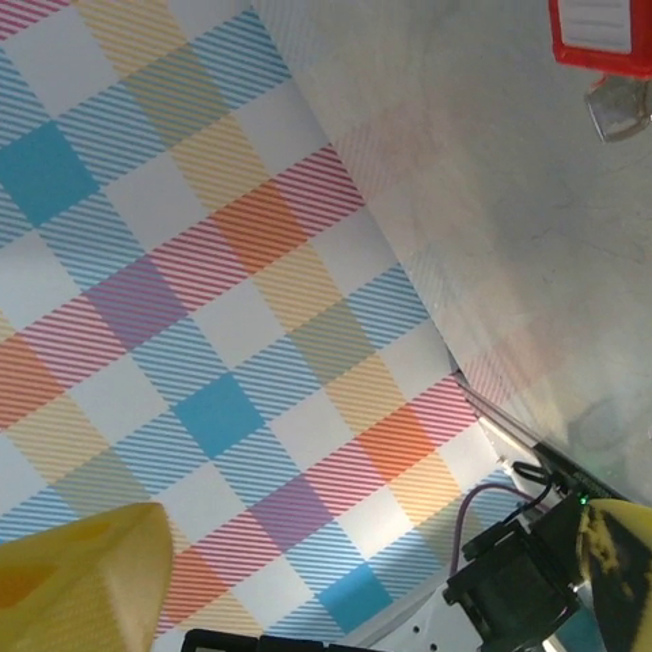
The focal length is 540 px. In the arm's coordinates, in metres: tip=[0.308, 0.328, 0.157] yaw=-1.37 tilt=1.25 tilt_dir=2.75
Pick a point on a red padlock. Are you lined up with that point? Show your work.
Red padlock: pixel (622, 35)
Spot straight below the gripper: right of the picture
Offset right in the picture: about -0.069 m
Offset up in the picture: about -0.027 m
Picture right, in the arm's axes = (cos(yaw), sin(yaw)) = (cos(-1.37), sin(-1.37)) = (0.199, -0.980)
Picture up, in the arm's axes = (-sin(yaw), cos(yaw)) = (0.980, 0.199)
Move = offset right * picture right + offset up * picture up = -0.069 * (0.199, -0.980) + (-0.027) * (0.980, 0.199) = (-0.040, 0.062) m
Goal = tip + move = (0.308, 0.328) + (-0.040, 0.062) = (0.268, 0.390) m
Distance to move = sqrt((-0.040)^2 + 0.062^2) = 0.074 m
Lined up (within 0.02 m)? 0.074 >= 0.02, so no
